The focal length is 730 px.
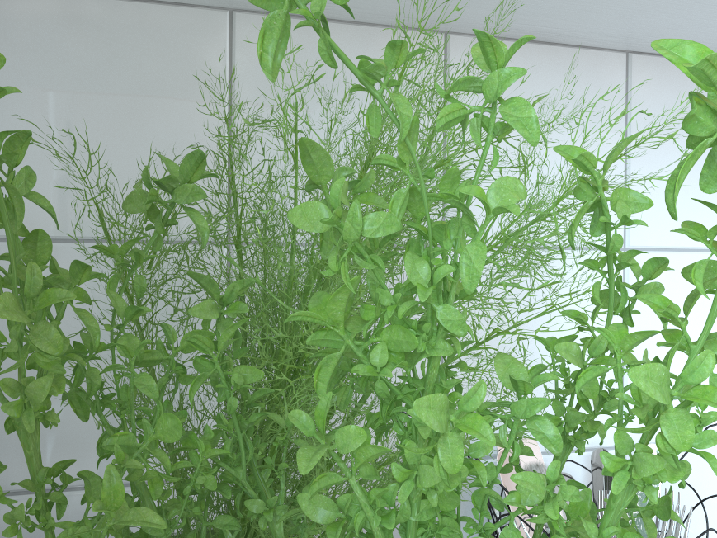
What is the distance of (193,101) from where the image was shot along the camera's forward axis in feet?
1.85

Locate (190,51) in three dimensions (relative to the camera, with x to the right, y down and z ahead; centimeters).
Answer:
(-13, -17, 56)

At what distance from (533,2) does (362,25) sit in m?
0.14

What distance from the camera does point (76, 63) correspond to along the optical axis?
536mm

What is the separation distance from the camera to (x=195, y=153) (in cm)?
21

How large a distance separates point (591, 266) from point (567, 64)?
0.52m

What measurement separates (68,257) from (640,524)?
502 millimetres

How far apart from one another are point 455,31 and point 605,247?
48 centimetres

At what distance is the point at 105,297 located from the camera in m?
0.55

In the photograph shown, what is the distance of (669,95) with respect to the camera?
71 centimetres

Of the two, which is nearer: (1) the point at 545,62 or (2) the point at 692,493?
(1) the point at 545,62

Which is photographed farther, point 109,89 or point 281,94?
point 281,94

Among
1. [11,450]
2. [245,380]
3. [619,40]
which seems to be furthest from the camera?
[619,40]

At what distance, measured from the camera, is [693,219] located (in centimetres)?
72

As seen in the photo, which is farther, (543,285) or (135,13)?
(135,13)

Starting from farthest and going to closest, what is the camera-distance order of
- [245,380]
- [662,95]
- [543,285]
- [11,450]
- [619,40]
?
[662,95], [619,40], [11,450], [543,285], [245,380]

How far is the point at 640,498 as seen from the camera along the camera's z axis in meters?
0.62

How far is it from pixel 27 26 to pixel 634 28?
487mm

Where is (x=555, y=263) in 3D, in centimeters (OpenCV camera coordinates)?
(18, 0, 67)

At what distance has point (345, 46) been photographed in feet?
1.98

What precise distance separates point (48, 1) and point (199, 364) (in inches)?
17.3

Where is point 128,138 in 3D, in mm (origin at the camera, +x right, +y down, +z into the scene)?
(-175, -100, 548)

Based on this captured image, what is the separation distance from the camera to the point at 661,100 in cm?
71
